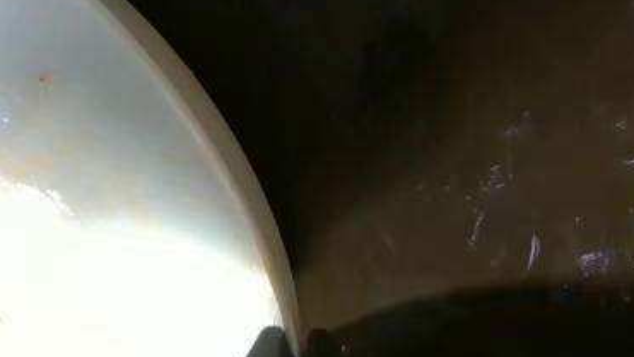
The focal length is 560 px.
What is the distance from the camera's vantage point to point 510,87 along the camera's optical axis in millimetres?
89

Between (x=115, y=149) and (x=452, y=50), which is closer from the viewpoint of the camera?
(x=452, y=50)

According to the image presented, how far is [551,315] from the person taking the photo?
0.104 m

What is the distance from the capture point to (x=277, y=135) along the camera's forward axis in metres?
0.105

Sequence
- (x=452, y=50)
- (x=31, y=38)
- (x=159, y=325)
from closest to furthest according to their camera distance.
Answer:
(x=452, y=50), (x=31, y=38), (x=159, y=325)

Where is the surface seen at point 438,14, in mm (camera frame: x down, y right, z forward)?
(-26, 19, 87)

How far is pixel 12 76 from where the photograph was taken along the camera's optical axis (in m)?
0.118

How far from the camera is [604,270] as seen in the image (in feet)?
0.319

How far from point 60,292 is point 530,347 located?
4.37 inches

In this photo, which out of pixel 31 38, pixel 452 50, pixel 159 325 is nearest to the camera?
pixel 452 50

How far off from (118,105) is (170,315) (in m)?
0.052

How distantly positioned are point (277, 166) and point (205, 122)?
1.6 centimetres

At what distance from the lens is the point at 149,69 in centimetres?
10.4

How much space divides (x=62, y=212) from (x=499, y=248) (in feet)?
0.321

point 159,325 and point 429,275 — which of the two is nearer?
point 429,275

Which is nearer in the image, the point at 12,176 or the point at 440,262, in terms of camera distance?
the point at 440,262

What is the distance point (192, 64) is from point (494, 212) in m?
0.061

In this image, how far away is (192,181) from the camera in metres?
0.114

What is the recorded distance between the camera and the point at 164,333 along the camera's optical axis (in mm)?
136

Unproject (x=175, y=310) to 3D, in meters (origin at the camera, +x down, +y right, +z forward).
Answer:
(0.031, -0.034, 0.132)

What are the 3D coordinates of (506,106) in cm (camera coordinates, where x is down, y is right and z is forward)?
(-1.2, 3.1, 9.0)

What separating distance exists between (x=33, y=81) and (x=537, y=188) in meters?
0.103

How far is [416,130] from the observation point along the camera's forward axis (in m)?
0.097
